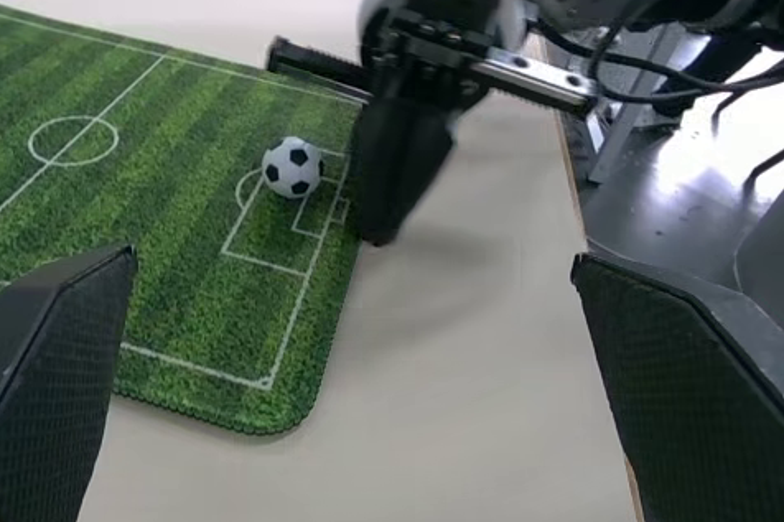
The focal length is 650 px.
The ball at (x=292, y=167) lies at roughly 24cm from the camera.
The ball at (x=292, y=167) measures 2cm across.
